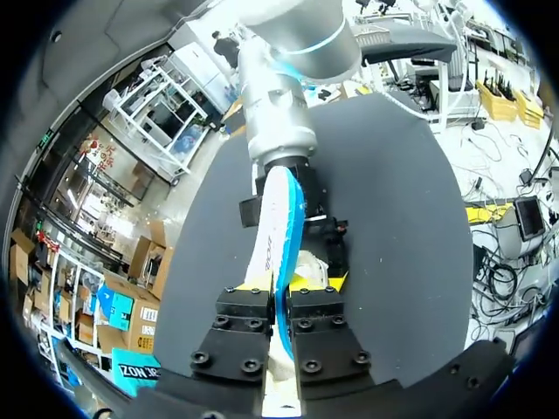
Input: Compare the depth of the surface at column 157, row 203 and the blue insole at column 284, row 235. Which is farther?
a: the blue insole at column 284, row 235
b: the surface at column 157, row 203
Output: b
Input: Work out how far the surface at column 189, row 323 is from the camera's viewpoint.
a: 25.6 inches
b: 12.5 inches
Output: b
Input: Which has the larger distance to the camera, the surface at column 357, row 351 or the surface at column 211, row 240?
a: the surface at column 211, row 240
b: the surface at column 357, row 351
Output: a
Input: Find the depth of the surface at column 326, row 329.
a: 4.9 inches
b: 2.5 inches
c: 19.6 inches
d: 9.8 inches
Output: b
Input: Checking: how far is the surface at column 360, row 162 from my camera right now?
a: 12.5 inches
b: 21.1 inches
Output: a
Input: Distance from the surface at column 157, row 203 to the blue insole at column 284, row 235?
a: 79.1 inches
b: 249.4 inches
c: 140.4 inches
Output: c
Input: How far is the surface at column 220, row 104 from where the picture was taken?
a: 129.6 inches
b: 29.4 inches
c: 61.7 inches
Output: a
